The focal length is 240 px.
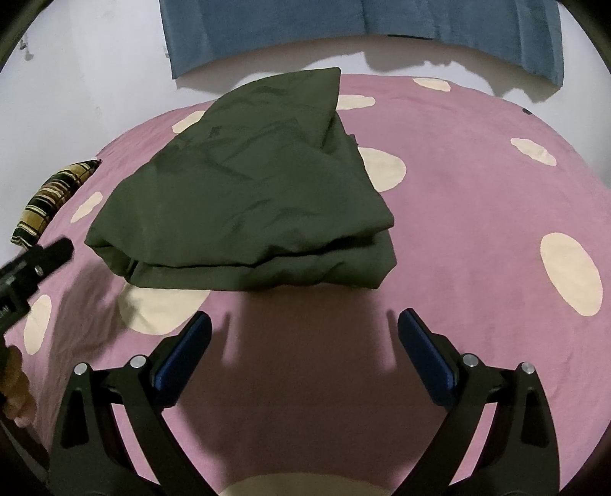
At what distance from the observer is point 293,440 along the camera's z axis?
0.094 metres

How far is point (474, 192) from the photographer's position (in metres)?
0.192

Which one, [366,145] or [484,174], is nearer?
[484,174]

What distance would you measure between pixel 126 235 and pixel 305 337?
17.2 centimetres

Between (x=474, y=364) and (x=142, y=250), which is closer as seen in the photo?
(x=474, y=364)

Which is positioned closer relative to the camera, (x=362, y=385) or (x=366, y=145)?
(x=362, y=385)

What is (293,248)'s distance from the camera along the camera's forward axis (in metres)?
0.140

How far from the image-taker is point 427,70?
0.547m

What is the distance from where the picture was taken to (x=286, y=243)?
0.139 m

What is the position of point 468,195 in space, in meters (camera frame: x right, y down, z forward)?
(0.161, -0.049, 0.191)

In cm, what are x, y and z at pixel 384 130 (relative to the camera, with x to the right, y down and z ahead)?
(11.0, -16.1, 29.3)

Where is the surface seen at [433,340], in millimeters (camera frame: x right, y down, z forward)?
(51, 39, 78)

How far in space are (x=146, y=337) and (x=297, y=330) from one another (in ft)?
0.405

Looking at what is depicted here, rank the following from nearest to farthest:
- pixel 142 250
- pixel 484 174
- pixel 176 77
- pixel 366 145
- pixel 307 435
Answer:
pixel 307 435 < pixel 142 250 < pixel 484 174 < pixel 366 145 < pixel 176 77

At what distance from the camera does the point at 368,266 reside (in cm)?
14.2

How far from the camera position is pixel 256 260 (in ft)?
0.492

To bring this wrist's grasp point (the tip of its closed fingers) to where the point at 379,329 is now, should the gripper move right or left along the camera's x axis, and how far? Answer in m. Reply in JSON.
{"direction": "right", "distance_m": 0.043}

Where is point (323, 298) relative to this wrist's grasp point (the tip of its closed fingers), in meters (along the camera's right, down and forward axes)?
(0.010, -0.001, 0.022)

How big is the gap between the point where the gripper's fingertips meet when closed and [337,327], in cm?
2.4

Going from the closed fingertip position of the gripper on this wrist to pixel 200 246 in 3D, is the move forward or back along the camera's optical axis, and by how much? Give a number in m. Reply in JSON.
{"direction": "forward", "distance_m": 0.024}

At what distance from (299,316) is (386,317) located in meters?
0.055

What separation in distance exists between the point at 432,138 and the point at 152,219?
339 mm

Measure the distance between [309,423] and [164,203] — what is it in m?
0.186

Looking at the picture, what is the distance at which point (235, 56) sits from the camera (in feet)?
1.979

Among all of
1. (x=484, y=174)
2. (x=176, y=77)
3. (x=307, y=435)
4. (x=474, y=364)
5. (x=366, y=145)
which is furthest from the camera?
(x=176, y=77)

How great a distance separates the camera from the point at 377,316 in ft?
0.451

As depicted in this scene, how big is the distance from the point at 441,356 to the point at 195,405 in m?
0.142
